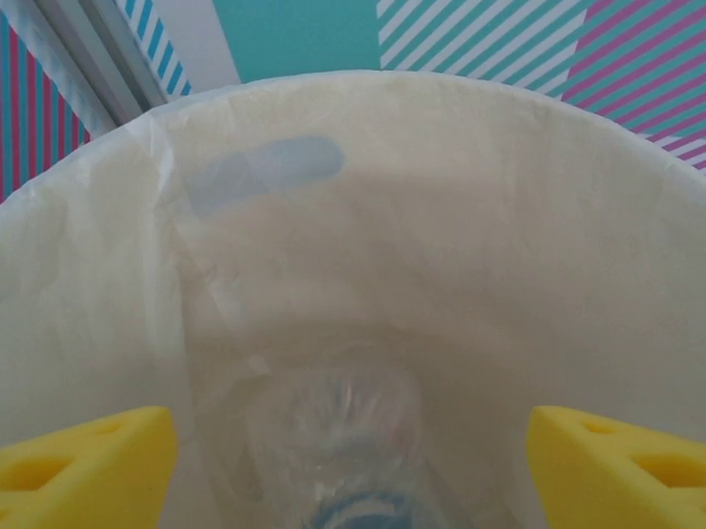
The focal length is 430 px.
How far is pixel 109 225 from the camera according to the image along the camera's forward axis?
0.204m

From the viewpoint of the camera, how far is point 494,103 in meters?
0.179

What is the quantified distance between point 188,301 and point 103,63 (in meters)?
0.144

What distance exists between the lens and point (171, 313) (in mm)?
250

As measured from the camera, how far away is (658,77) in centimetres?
18.2

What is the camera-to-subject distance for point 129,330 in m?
0.229

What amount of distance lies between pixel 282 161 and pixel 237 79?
0.216ft

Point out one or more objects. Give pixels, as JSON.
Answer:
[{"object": "bin", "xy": [463, 209]}]

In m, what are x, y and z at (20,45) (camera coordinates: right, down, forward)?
(-0.170, -0.115, 0.224)

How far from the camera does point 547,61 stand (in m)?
0.191

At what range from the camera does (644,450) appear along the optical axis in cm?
7.0

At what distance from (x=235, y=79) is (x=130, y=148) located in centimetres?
8.7

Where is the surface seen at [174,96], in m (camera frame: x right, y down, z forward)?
(-0.112, -0.110, 0.280)

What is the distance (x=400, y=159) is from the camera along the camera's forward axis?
23.1cm

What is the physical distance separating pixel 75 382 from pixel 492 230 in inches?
8.78

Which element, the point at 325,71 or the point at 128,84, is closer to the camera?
the point at 325,71

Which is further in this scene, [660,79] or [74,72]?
[74,72]

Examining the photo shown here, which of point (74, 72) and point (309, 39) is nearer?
point (309, 39)
